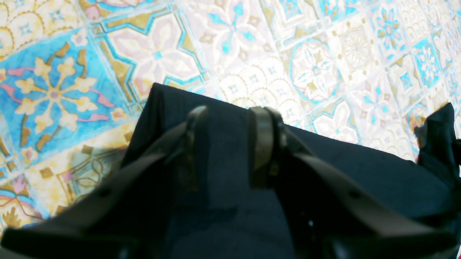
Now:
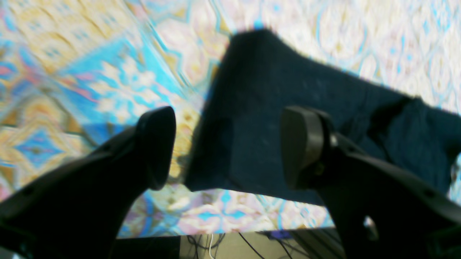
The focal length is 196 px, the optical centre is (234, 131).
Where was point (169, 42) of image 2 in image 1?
[122, 51]
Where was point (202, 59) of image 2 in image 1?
[158, 75]
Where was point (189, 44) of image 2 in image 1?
[145, 56]
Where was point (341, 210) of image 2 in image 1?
on the gripper
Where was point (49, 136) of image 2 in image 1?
out of view
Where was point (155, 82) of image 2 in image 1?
[95, 90]
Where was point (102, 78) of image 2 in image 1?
[30, 75]
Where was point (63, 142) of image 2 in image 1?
out of view
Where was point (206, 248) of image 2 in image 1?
out of view
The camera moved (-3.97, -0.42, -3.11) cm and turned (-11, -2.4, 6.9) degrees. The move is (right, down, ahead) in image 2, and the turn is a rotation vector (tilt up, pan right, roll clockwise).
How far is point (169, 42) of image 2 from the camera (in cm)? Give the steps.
Match in image 1: (122, 51)
Lens distortion: small
Without the rotation = (122, 51) rotated by (11, 2.4, -6.9) degrees = (111, 21)
Shift in x = 111 - 169 = -58 px
Pixels from centre = 111 - 234 = -123 px
Depth = (focal length * move right - pixels from centre * move ahead) / shift = (196 * (-3.97) - (-123) * (-3.11)) / (-58) = (-778.12 - 382.53) / (-58) = -1160.65 / (-58) = 20.0 cm
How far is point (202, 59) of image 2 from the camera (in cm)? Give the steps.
Match in image 1: (158, 75)
Lens distortion: small
Without the rotation = (158, 75) rotated by (11, 2.4, -6.9) degrees = (153, 43)
Shift in x = 153 - 202 = -49 px
Pixels from centre = 153 - 234 = -81 px
Depth = (focal length * move right - pixels from centre * move ahead) / shift = (196 * (-3.97) - (-81) * (-3.11)) / (-49) = (-778.12 - 251.91) / (-49) = -1030.03 / (-49) = 21.0 cm
